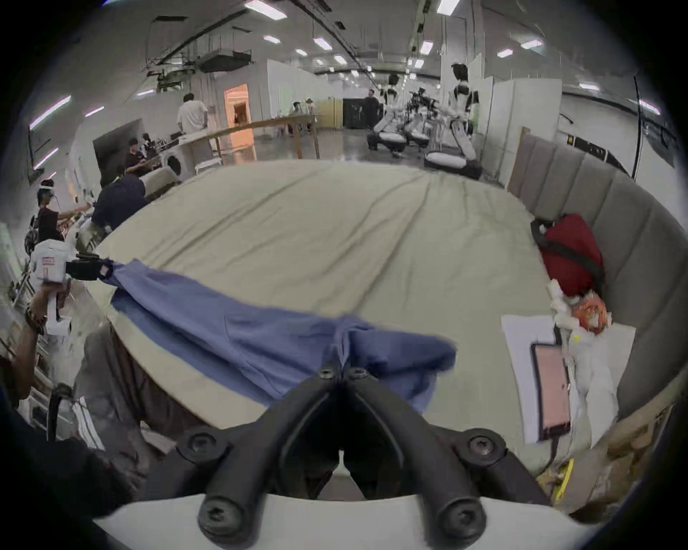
> What's the depth of the spot at column 406, row 131 in this frame? Measure in feet.
11.9
> From this vantage point, how far off is the spot at column 488, row 145? Measure in feet.
8.0
> dist the spot at column 257, row 180 to the spot at column 325, row 148? Measure in feet.
12.4
> Work out which of the spot at column 452, row 115 and the spot at column 268, row 399 is closer to the camera.
spot at column 268, row 399
